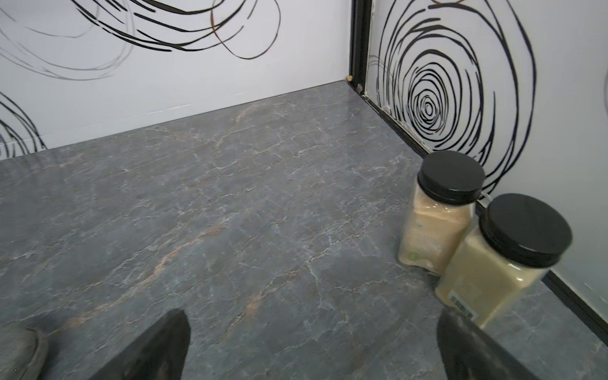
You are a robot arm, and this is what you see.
Question: what depth is the spot at (589, 239) at
Give it in inches.
Answer: around 9.2 inches

Question: camera-to-spot at (513, 137) minus camera-to-spot at (492, 256), in inches?
Answer: around 4.7 inches

Question: Judge whether the spot at (109, 197) lies more than 20 inches away from the camera.
Answer: no

Question: Which is at less depth: the spot at (487, 152) or the spot at (602, 135)?
Answer: the spot at (602, 135)

Question: distance between the spot at (109, 197) and the spot at (492, 256), in inches?
Answer: around 17.0 inches

Question: depth from camera for the spot at (91, 76)
Give it in inches.
Answer: around 17.1 inches

Question: Next, the distance between the spot at (513, 137) and the spot at (602, 135). Give it in inches.
Answer: around 3.0 inches

